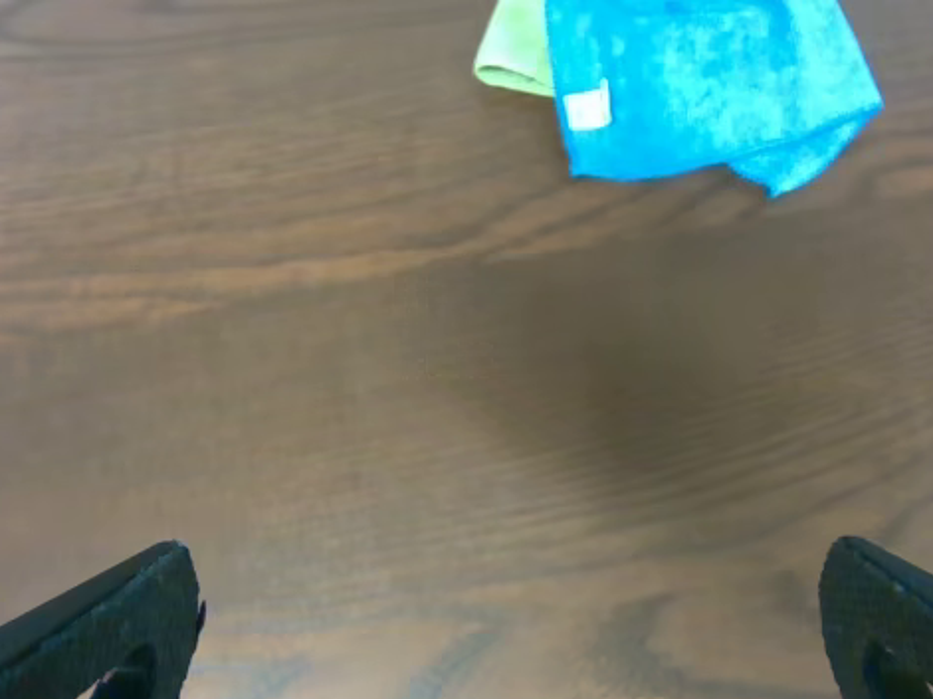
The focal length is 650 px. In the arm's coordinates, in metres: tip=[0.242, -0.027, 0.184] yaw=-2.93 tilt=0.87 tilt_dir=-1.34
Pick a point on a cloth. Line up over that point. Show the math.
Cloth: at (700, 82)
Spot straight below the gripper: (509, 635)
Offset right in the image ≈ 0.106 m
Offset up in the image ≈ 0.283 m
Image right, in the arm's axes = (cos(yaw), sin(yaw)) = (cos(-2.93), sin(-2.93)) = (-0.978, -0.210)
Image up, in the arm's axes = (-sin(yaw), cos(yaw)) = (0.210, -0.978)
Move = offset right * image right + offset up * image up = 0.106 * (-0.978, -0.210) + 0.283 * (0.210, -0.978) = (-0.044, -0.299) m
Goal = tip + move = (0.242, -0.027) + (-0.044, -0.299) = (0.198, -0.326) m
Distance to move = sqrt((-0.044)^2 + (-0.299)^2) = 0.302 m
Lined up before moving (within 0.02 m)? 0.302 >= 0.02, so no
